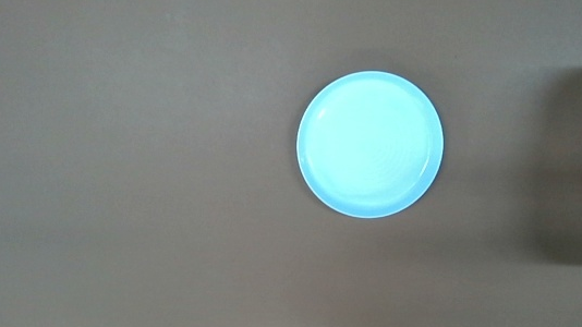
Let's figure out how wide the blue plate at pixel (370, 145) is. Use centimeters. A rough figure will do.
18 cm

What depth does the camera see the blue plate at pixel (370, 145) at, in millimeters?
546 mm

